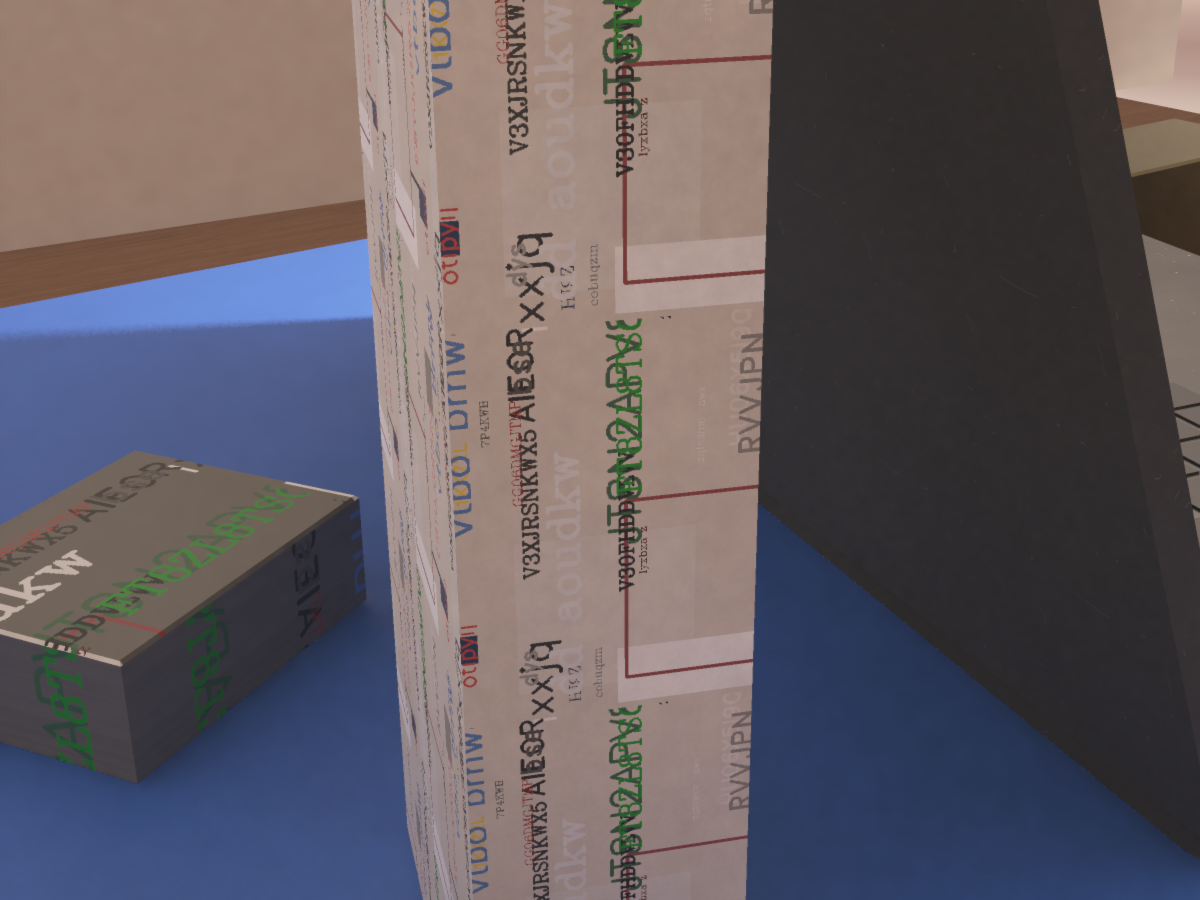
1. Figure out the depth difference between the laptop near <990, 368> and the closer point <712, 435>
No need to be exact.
0.09 m.
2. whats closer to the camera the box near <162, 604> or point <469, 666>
Point <469, 666>.
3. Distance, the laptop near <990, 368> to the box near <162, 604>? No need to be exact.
0.18 m.
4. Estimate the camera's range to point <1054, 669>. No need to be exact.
0.33 m.
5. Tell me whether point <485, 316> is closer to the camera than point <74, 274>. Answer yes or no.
Yes.
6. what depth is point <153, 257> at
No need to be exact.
3.85 m.
